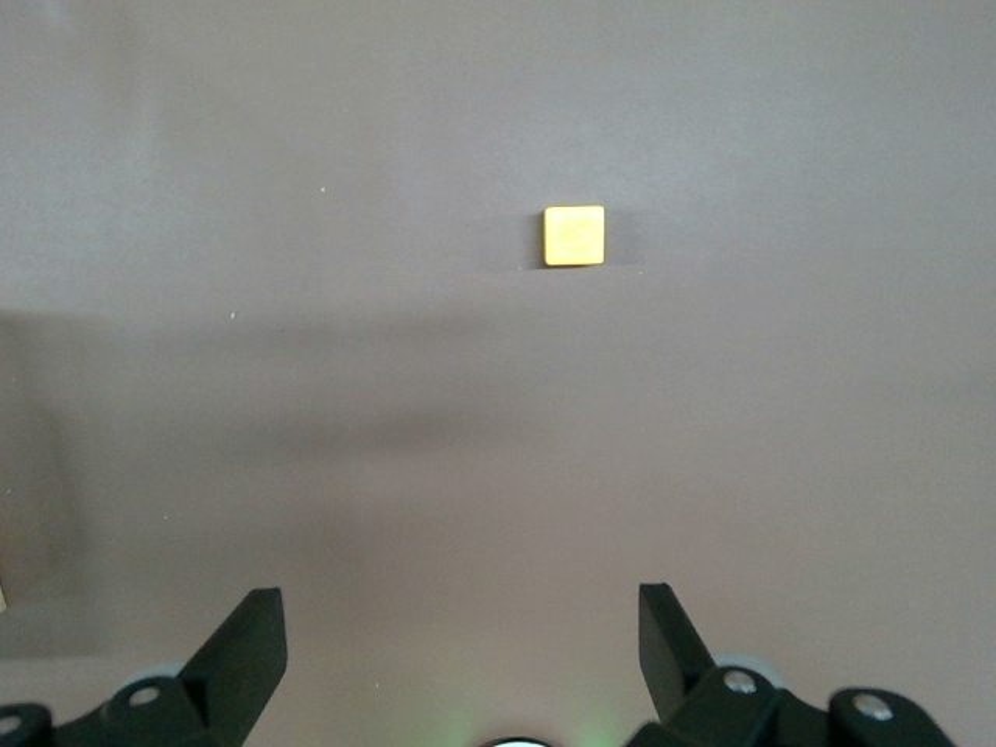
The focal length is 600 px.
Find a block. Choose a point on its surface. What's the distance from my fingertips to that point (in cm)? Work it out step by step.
Where the fingertips would meet: at (462, 595), depth ≈ 16.4 cm
Block: at (575, 234), depth ≈ 53.0 cm
Ahead = object depth - fingertip depth = 53.0 - 16.4 = 36.6 cm
Right of the fingertips ≈ 7.5 cm
Down from the fingertips ≈ -18.4 cm
Total distance = √(ahead² + right² + down²) = √(36.6² + 7.5² + (-18.4)²) = 41.6 cm
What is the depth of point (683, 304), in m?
0.58
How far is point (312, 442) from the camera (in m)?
0.62
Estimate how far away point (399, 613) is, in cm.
66.3
